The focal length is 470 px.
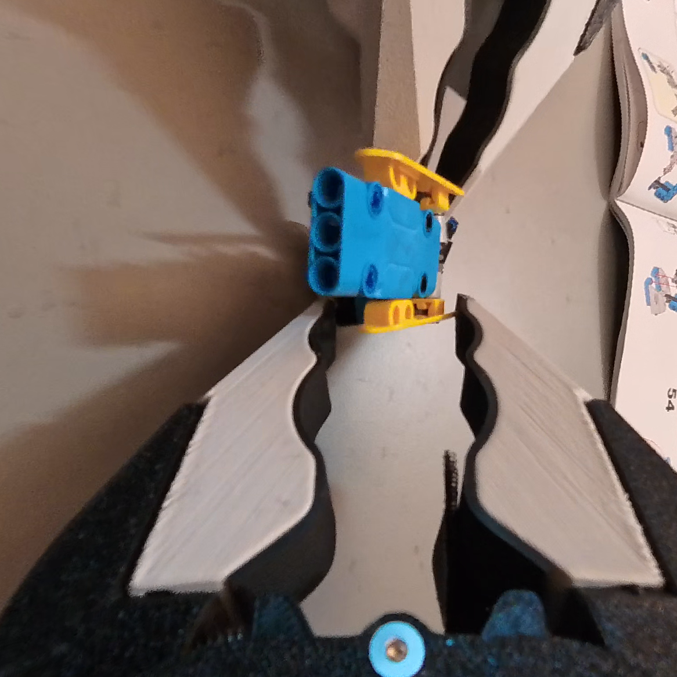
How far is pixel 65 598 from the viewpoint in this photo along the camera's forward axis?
0.213ft

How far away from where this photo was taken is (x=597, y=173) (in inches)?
8.88

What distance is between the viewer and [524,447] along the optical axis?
7.7 centimetres

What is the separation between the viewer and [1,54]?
0.145 meters

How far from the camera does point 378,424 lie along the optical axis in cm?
17.3

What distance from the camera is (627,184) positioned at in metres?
0.218

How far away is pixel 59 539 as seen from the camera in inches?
2.88

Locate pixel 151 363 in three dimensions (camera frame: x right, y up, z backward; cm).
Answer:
(-5.4, -0.8, -15.0)

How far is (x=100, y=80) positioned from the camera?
0.502 feet

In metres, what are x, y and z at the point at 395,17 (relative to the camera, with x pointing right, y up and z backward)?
(0.014, 0.072, -0.107)

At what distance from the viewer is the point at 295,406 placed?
9.4cm
